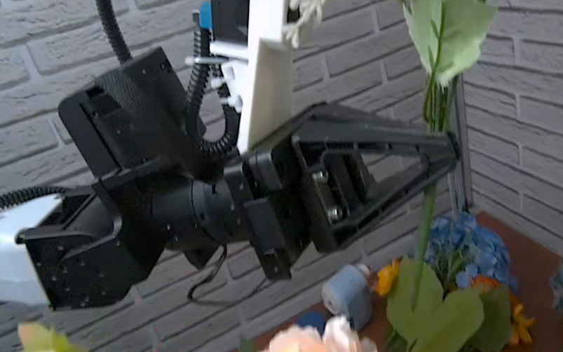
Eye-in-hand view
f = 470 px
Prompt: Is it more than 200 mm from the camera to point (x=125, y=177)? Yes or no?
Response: Yes.

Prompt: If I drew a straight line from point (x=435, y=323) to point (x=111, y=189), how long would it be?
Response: About 509 mm.

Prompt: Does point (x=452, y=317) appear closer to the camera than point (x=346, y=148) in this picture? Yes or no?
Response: No.

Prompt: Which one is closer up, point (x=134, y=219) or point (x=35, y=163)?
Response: Point (x=134, y=219).

